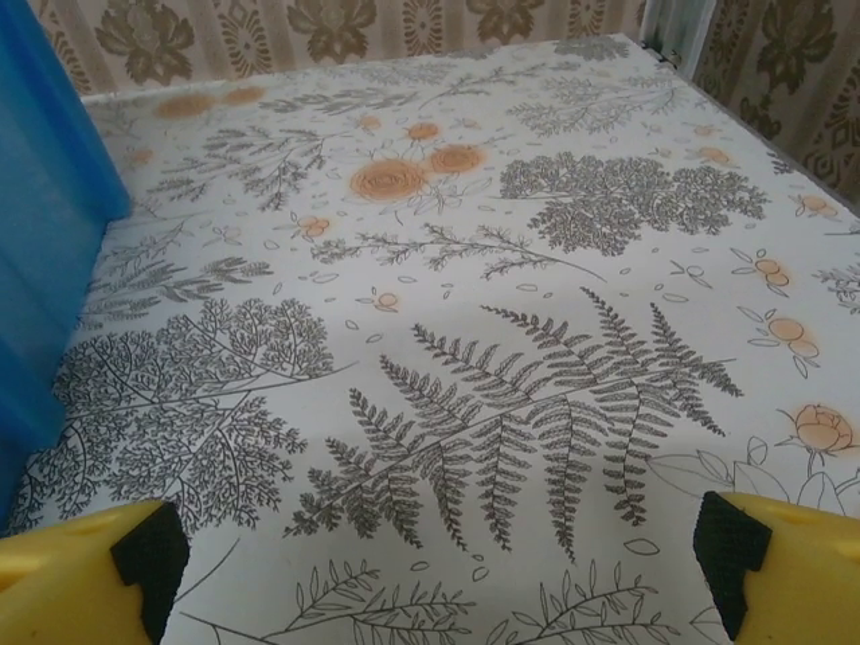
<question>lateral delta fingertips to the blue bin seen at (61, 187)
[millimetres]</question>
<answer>Left: 160 millimetres</answer>
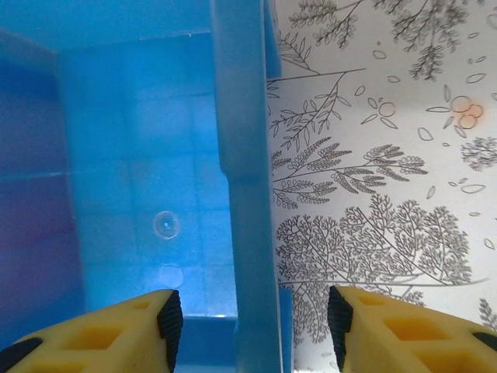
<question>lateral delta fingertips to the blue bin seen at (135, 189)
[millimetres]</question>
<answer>Left: 71 millimetres</answer>
